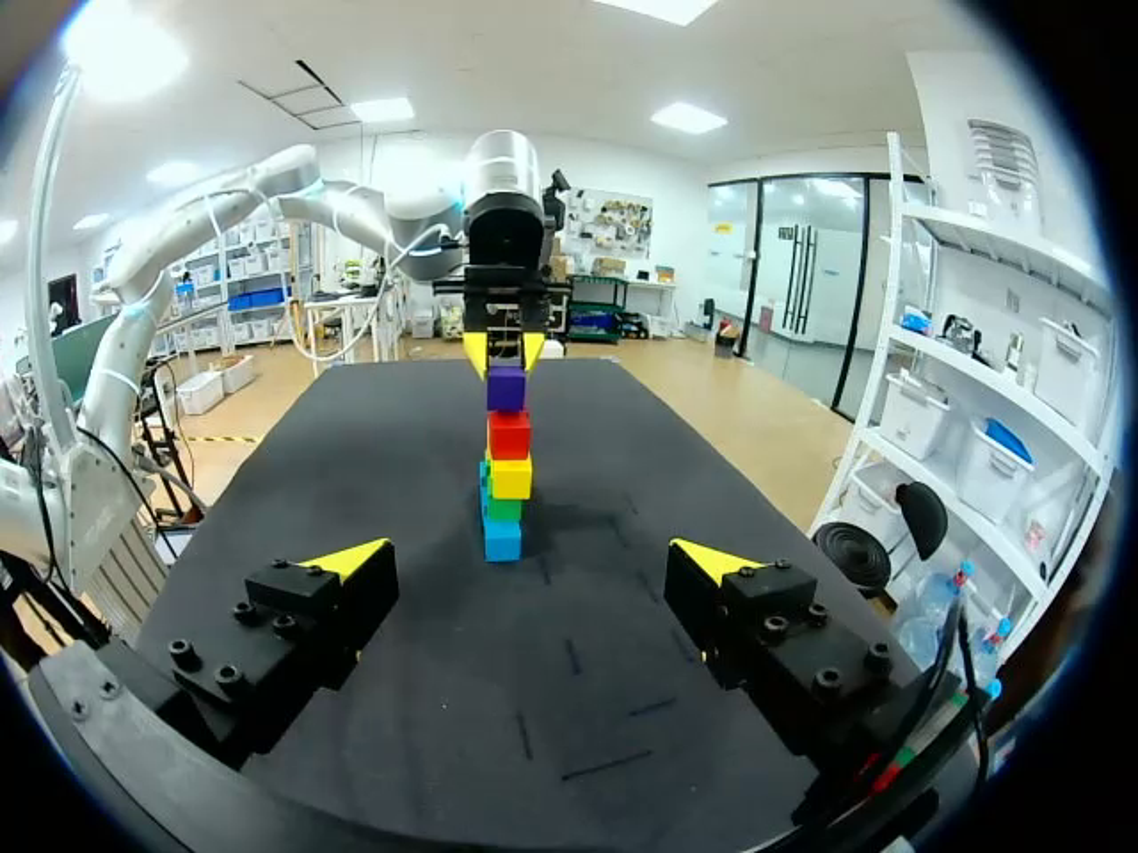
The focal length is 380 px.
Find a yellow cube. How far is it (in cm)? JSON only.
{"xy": [511, 475], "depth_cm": 29.4}
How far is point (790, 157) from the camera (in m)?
2.762
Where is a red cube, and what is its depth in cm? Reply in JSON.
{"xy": [507, 425], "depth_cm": 29.7}
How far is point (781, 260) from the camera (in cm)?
335.3
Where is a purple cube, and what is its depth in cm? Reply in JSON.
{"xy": [504, 381], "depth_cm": 29.8}
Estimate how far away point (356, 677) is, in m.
0.187
